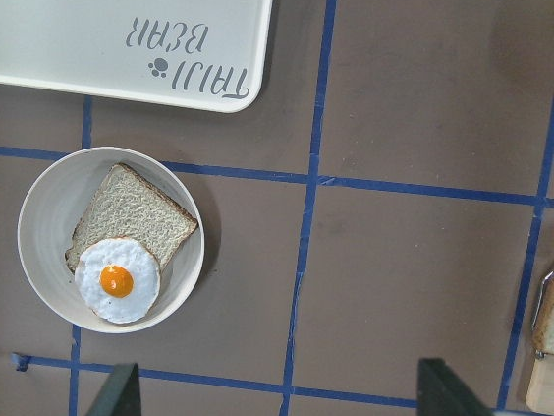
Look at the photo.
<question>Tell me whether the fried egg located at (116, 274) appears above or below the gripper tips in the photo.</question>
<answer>above</answer>
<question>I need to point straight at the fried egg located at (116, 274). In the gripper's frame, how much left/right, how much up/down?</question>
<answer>0.143 meters to the left and 0.049 meters down</answer>
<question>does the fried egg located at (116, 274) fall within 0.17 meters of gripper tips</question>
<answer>no</answer>
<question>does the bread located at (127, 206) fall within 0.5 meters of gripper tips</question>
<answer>yes</answer>
